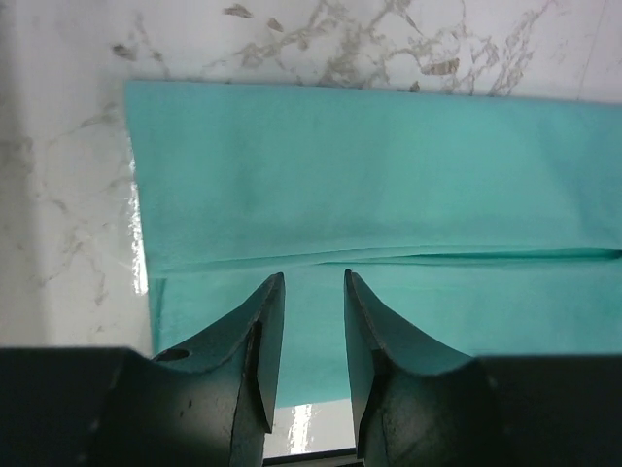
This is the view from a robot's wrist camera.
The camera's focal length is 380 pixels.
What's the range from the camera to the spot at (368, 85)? 229 millimeters, roughly.
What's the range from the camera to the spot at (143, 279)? 231 millimeters, roughly.
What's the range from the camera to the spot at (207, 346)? 79 millimeters, roughly.
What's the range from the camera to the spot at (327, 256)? 256 millimeters, roughly.
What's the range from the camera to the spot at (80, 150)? 201 millimeters, roughly.
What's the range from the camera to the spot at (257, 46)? 208 millimeters, roughly.
